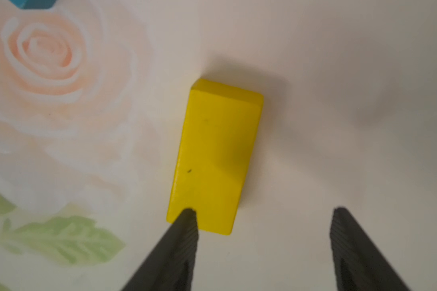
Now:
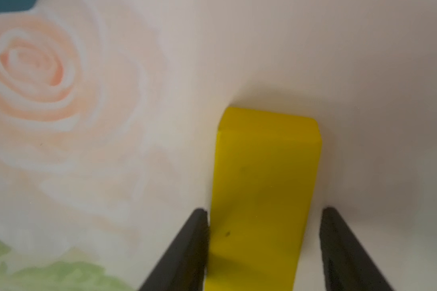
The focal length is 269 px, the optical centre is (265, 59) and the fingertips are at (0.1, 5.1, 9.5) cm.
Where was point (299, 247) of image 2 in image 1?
[243, 183]
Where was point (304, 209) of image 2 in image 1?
[248, 153]
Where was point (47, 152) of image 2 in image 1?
[54, 121]
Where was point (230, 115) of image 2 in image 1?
[200, 83]
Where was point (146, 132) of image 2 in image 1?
[134, 103]
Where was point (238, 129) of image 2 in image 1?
[205, 91]
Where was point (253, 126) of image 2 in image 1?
[215, 89]
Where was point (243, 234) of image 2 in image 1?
[201, 171]
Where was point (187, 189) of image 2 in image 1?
[163, 146]
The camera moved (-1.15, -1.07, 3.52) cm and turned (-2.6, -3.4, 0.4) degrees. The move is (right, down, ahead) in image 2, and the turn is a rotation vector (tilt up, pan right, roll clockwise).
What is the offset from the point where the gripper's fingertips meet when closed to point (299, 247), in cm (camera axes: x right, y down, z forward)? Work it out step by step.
Match in image 1: (243, 183)
Lens distortion: small
Without the rotation = (243, 183) rotated by (2.6, 3.4, -0.4) degrees = (260, 168)
Parallax in y = 168 - 247 = -79 px
Pixels from centre = 168 - 59 = 109 px
Depth = (focal length × move down - pixels from centre × move ahead) / parallax = (269 × (-1.07) - 109 × 3.52) / (-79) = (-287.83 - 383.68) / (-79) = -671.51 / (-79) = 8.5 cm
Right of the camera ≈ 1.1 cm
Down from the camera ≈ 5.6 cm
From the fingertips = (right, down, depth) - fingertips = (1.1, 5.6, 8.5) - (0.1, 5.1, 9.5) = (1.0, 0.5, -1.0) cm
Between the fingers? yes
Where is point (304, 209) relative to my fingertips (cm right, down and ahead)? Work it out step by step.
Match in image 1: (248, 153)
Lens distortion: small
Without the rotation = (248, 153) rotated by (2.6, 3.4, -0.4) degrees = (265, 139)
Parallax in y = 139 - 209 = -70 px
Pixels from centre = 139 - 59 = 80 px
Depth = (focal length × move down - pixels from centre × move ahead) / parallax = (269 × (-1.07) - 80 × 3.52) / (-70) = (-287.83 - 281.6) / (-70) = -569.43 / (-70) = 8.1 cm
Right of the camera ≈ 1.2 cm
Down from the camera ≈ 4.2 cm
From the fingertips = (right, down, depth) - fingertips = (1.2, 4.2, 8.1) - (0.1, 5.1, 9.5) = (1.1, -0.9, -1.4) cm
Between the fingers? maybe
